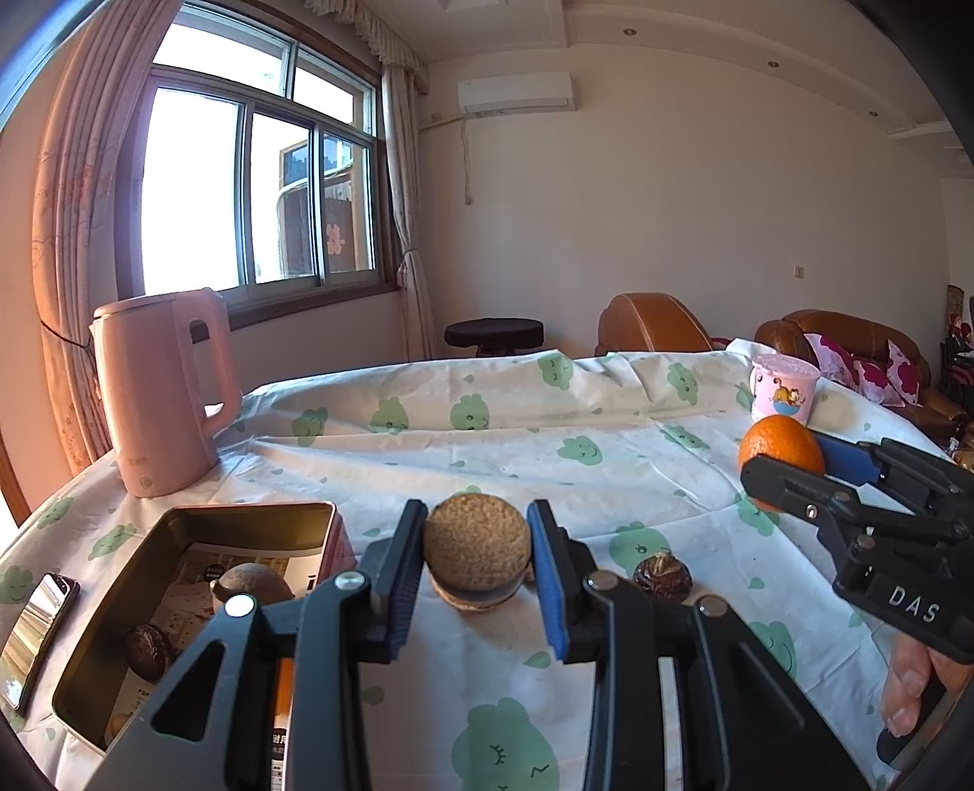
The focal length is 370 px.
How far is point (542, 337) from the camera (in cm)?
212.3
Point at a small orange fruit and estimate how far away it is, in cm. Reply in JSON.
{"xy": [779, 437], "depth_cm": 11.5}
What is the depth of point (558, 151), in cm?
199.7
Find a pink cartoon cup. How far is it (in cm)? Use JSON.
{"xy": [783, 383], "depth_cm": 33.4}
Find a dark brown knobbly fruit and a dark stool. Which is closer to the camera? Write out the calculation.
Dark brown knobbly fruit: at (661, 575), depth ≈ 17.8 cm
Dark stool: at (495, 336), depth ≈ 202.3 cm
Comparison: 17.8 < 202.3
Closer: dark brown knobbly fruit
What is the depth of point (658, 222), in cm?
202.1
